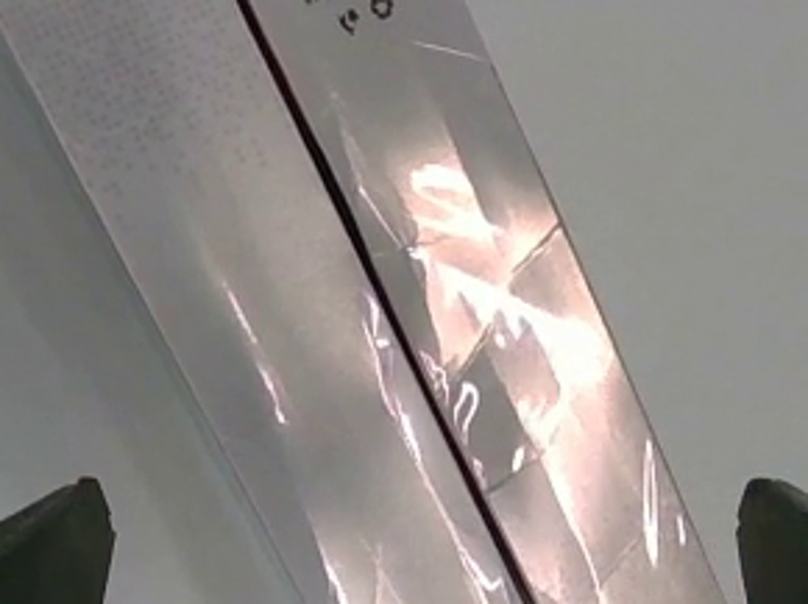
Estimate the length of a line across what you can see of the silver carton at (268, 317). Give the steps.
Physical size ≈ 4.0 cm
Opposite edges: (175, 364), (362, 271)
Size in the image = sqrt((362 - 175)^2 + (364 - 271)^2) = 209 px
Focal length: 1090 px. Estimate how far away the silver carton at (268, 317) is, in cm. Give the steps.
Distance = focal length * physical size / size in the image = 1090 * 4.0 / 209 = 20.9 cm
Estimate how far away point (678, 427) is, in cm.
30.5
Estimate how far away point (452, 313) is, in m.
0.221
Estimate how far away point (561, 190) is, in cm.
28.7
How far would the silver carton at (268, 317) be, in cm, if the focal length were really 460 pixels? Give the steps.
Distance = focal length * physical size / size in the image = 460 * 4.0 / 209 = 8.8 cm
